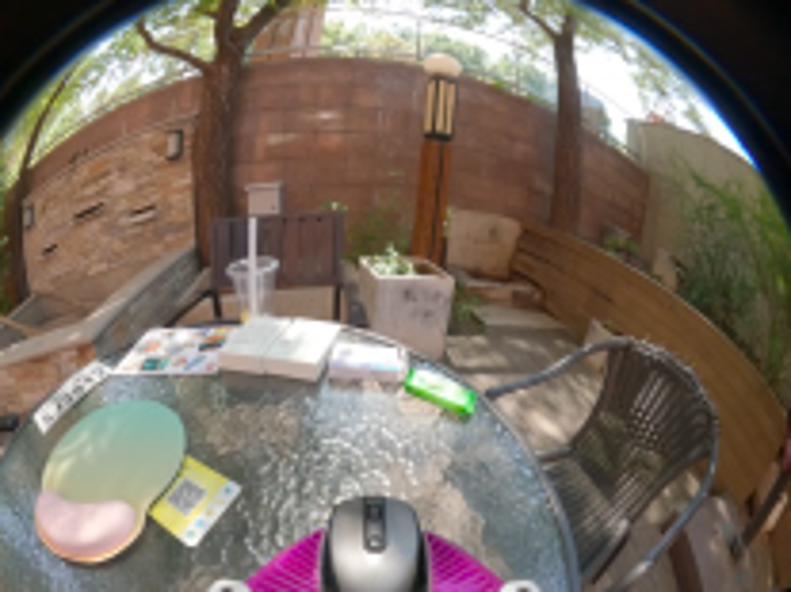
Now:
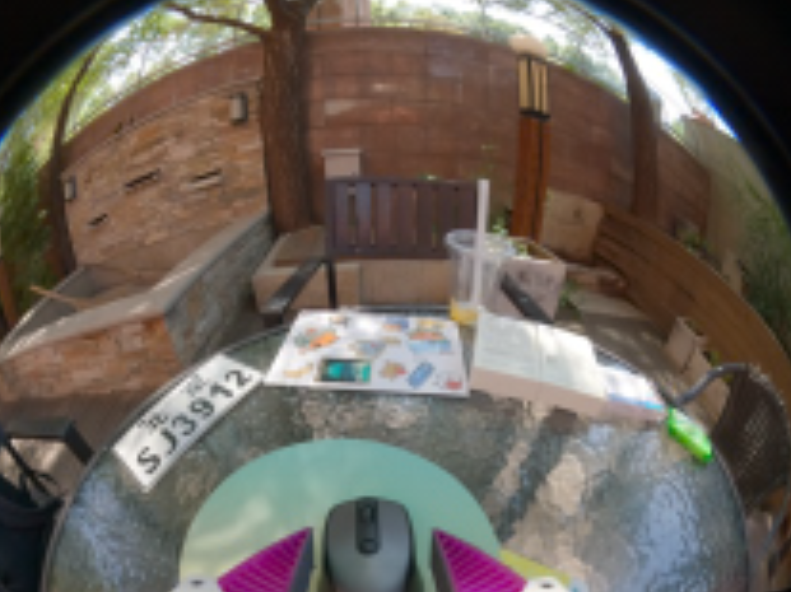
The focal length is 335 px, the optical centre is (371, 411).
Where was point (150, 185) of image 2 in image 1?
[95, 218]
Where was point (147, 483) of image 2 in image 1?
[44, 430]
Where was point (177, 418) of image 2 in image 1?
[64, 396]
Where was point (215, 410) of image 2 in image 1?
[84, 390]
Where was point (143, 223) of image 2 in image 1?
[87, 255]
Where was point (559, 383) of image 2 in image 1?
[278, 356]
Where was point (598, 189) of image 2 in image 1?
[517, 205]
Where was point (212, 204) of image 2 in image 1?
[146, 238]
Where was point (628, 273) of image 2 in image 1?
[544, 284]
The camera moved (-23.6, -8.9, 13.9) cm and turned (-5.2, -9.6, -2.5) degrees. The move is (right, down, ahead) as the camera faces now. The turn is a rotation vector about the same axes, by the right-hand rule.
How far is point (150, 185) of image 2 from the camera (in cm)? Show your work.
In image 1: (95, 218)
Lens distortion: too large to triangulate
Depth ~ 201.6 cm
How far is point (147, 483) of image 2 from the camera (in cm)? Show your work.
In image 1: (44, 430)
Lens distortion: too large to triangulate
Depth ~ 24.8 cm
